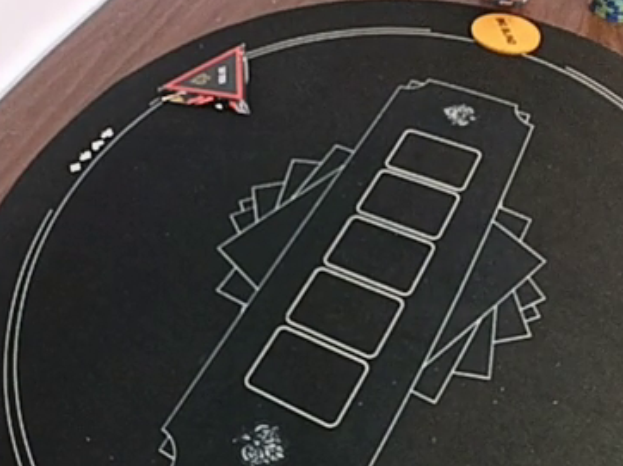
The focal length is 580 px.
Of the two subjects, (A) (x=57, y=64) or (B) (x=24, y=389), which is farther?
(A) (x=57, y=64)

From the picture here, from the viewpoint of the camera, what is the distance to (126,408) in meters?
0.243

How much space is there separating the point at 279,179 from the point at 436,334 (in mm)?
124

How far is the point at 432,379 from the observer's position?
23.6cm

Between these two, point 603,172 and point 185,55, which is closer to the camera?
point 603,172

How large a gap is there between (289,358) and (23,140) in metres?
0.270

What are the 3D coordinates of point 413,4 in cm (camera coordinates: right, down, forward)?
(7.8, -17.6, 41.9)

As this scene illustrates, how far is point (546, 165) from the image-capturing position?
0.303 metres

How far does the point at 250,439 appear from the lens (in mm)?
228

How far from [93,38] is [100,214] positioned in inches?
8.58

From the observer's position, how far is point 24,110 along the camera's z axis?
1.336ft

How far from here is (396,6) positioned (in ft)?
1.380

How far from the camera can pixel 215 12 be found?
45.0 centimetres

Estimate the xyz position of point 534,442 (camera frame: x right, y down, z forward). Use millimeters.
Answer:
(91, 83, 212)

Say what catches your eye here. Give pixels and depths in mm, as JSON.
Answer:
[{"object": "round mat", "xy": [104, 377], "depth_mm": 254}]

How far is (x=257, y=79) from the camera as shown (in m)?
0.379

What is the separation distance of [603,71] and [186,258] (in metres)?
0.295
